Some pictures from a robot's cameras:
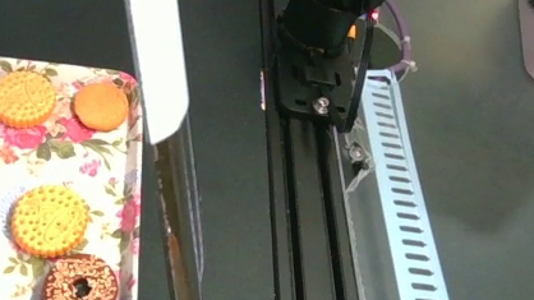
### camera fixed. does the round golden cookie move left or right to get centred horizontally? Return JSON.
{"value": "right"}

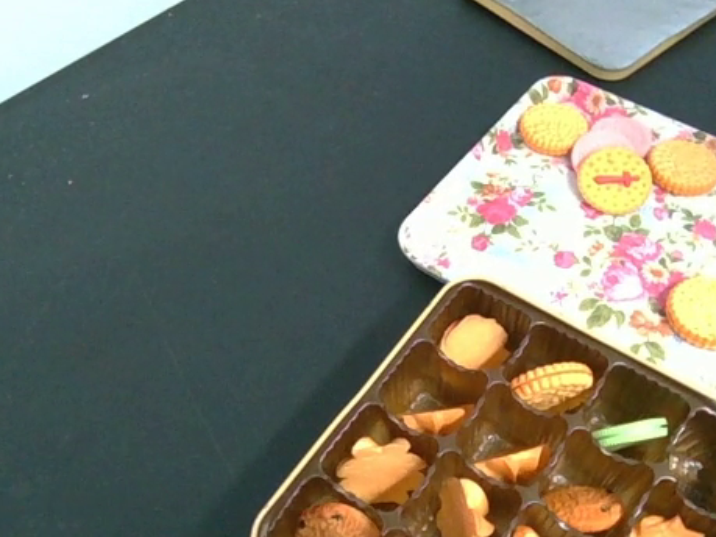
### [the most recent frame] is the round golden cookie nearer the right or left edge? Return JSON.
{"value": "right"}

